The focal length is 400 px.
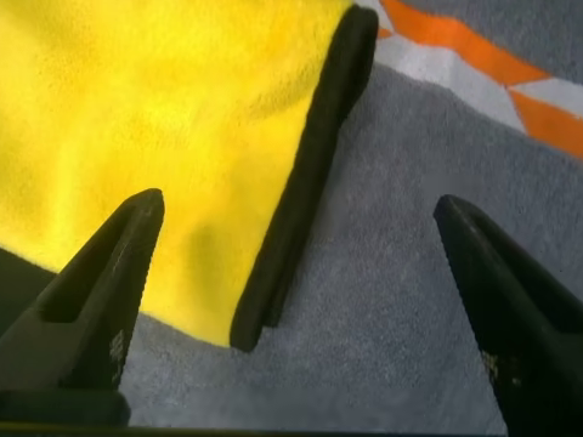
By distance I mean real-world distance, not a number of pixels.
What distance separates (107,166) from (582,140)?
219mm

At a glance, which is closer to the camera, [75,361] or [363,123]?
[75,361]

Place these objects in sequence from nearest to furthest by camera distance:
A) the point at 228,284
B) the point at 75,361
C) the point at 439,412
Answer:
1. the point at 75,361
2. the point at 228,284
3. the point at 439,412

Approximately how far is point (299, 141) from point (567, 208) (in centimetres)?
13.2

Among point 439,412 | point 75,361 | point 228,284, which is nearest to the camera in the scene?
point 75,361

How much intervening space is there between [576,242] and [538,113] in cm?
6.3

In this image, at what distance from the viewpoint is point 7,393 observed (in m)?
0.06

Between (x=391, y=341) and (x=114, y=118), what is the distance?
0.535ft

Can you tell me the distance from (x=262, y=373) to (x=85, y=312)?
0.12 m

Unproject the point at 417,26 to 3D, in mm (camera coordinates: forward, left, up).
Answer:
(188, -58, 90)

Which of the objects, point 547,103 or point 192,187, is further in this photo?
point 547,103

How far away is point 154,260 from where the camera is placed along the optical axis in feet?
0.56

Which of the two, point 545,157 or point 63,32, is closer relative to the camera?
point 63,32

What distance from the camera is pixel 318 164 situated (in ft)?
0.56

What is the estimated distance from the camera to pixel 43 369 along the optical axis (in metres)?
0.06

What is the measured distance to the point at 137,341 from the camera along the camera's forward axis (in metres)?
0.18

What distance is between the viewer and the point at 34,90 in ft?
0.56

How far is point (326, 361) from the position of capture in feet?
0.61

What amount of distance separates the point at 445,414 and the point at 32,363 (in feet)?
0.60

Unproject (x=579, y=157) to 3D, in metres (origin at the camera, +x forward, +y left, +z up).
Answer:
(0.193, -0.135, 0.029)

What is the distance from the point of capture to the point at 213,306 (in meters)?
0.17

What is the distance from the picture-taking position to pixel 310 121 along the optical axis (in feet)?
0.56

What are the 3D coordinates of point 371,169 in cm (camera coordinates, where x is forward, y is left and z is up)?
(18.9, -3.7, 2.3)
